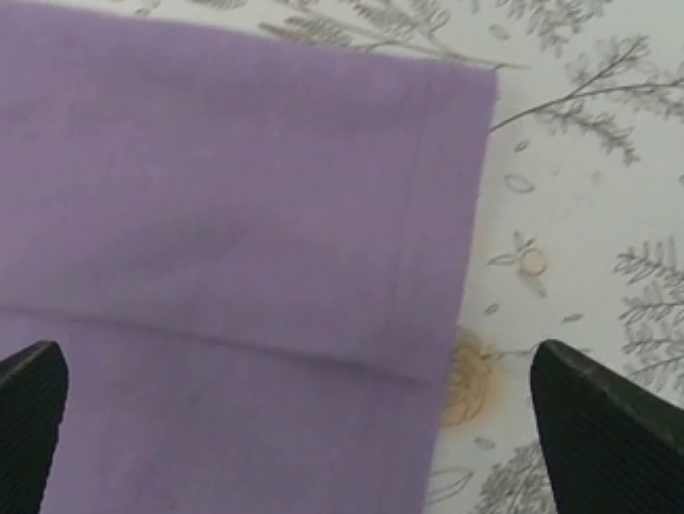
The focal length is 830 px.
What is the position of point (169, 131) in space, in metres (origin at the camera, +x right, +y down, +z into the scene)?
(-0.049, -0.035, 0.231)

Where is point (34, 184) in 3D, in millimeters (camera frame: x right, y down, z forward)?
(-85, -20, 225)

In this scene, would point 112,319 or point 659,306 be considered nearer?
point 112,319

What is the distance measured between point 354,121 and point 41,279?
3.89 inches

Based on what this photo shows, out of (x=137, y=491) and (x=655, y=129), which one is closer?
(x=137, y=491)

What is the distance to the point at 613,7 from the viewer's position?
250 mm

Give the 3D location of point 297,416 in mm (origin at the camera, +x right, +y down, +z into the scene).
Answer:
(-13, 45, 235)

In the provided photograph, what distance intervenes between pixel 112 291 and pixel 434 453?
0.340 feet

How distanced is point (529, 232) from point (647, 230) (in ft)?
0.121

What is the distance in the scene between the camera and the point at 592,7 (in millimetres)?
249

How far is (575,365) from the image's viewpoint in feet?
0.432

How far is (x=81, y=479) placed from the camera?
22.7 cm

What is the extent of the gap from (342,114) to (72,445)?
0.120 m

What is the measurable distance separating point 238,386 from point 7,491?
4.60 inches

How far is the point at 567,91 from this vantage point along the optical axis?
24.8 cm

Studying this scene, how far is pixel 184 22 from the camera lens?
23.2cm

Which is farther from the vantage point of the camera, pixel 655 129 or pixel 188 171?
pixel 655 129

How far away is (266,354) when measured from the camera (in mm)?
234

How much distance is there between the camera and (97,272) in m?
0.228

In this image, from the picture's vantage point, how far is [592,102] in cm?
24.9
